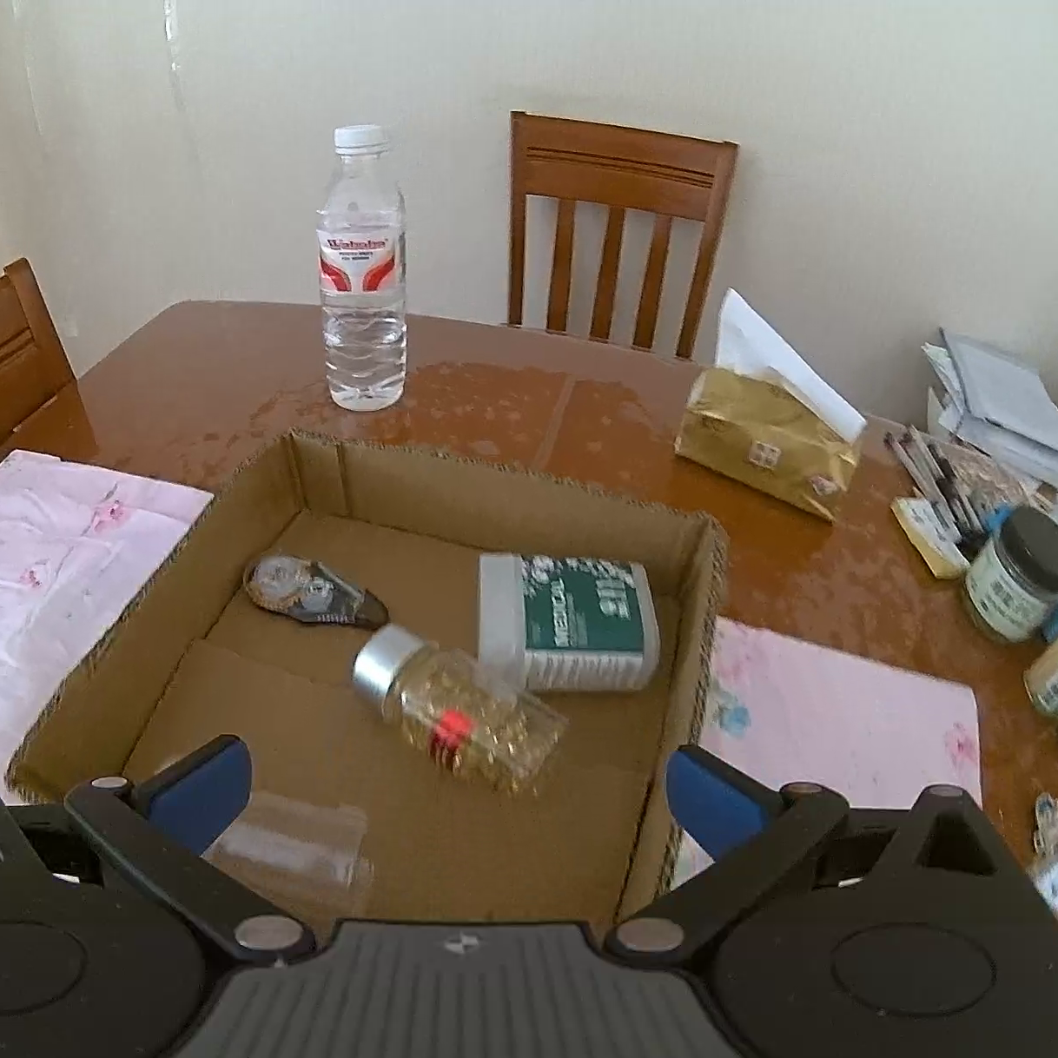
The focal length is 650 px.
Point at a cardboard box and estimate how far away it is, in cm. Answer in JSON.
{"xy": [345, 486], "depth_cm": 36.7}
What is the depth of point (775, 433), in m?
0.392
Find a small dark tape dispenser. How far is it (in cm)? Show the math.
Pixel: (313, 591)
Edges: (310, 625), (325, 566)
Size in pixels = √((325 − 310)² + (625 − 566)²) = 61 px
True size ≈ 3.3 cm
Distance from the camera = focal length × true size / size in pixels = 650 × 3.3 / 61 = 35.2 cm
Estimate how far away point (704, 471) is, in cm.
44.2
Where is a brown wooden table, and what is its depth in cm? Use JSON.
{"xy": [205, 355], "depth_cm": 55.4}
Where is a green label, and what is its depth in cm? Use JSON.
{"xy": [569, 621], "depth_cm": 28.4}
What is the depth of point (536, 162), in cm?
90.1
